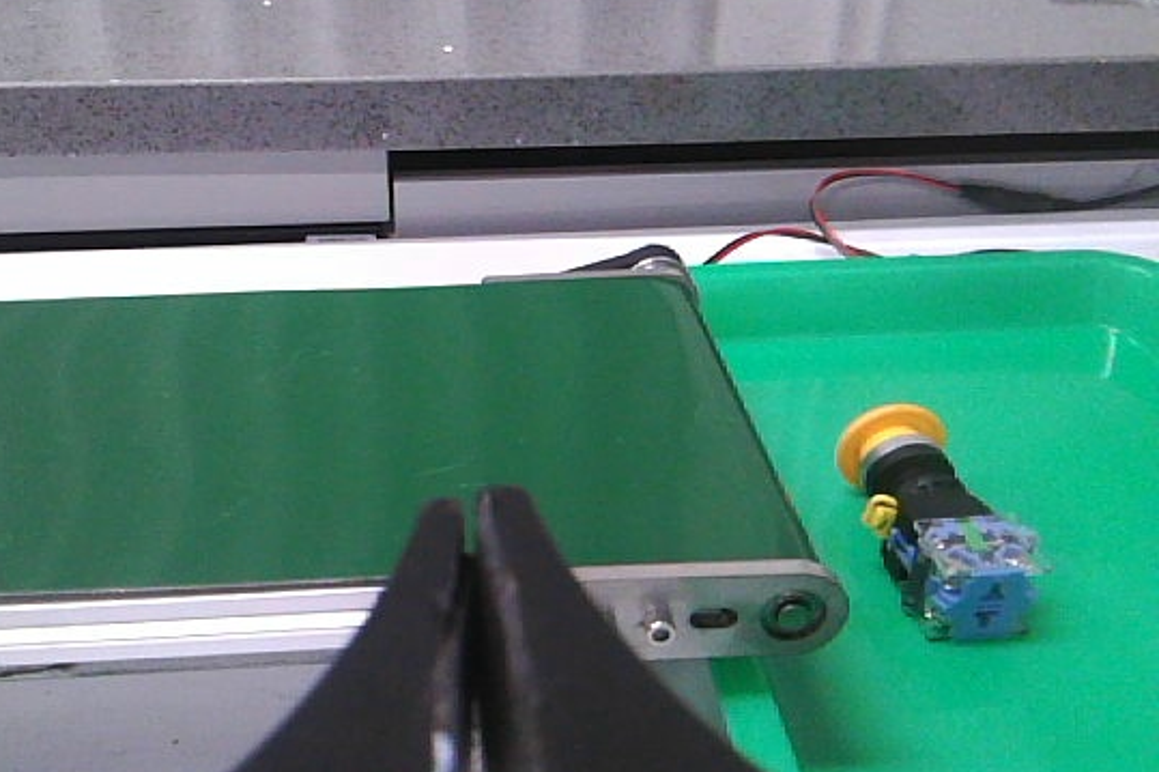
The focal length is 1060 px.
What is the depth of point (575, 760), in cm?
6.6
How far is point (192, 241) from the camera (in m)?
0.582
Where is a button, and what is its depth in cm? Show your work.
Pixel: (927, 517)
Edges: (892, 405), (999, 638)
Size in pixels = sqrt((999 - 892)**2 + (638 - 405)**2) = 256 px
Real size ~ 8.1 cm
Depth = focal length * real size / size in pixels = 1060 * 8.1 / 256 = 33.5 cm
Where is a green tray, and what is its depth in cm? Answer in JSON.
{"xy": [1074, 702], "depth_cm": 30.3}
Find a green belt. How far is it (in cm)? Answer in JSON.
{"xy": [237, 444], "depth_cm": 30.9}
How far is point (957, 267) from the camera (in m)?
0.472
